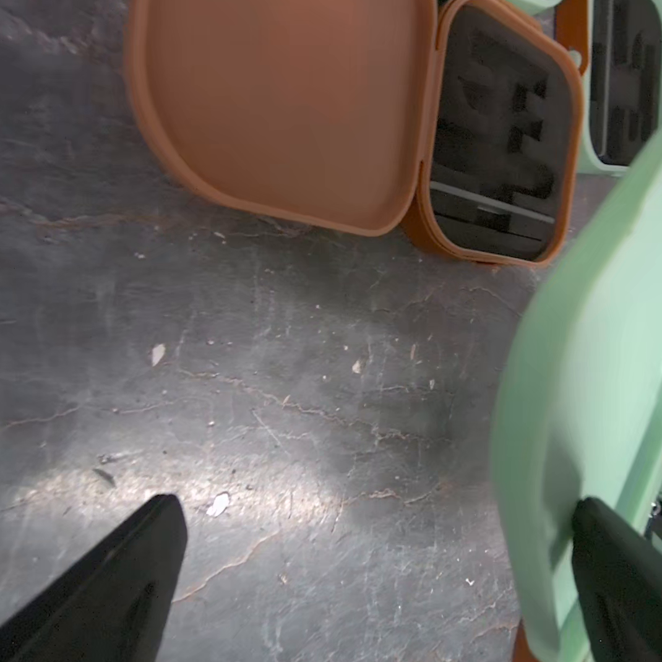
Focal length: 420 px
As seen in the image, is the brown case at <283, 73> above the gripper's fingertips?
yes
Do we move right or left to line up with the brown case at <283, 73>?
left
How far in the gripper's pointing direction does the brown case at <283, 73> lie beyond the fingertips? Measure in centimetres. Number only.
7
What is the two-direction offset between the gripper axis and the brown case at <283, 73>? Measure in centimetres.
3 left / 9 up
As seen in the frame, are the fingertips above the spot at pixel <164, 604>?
yes
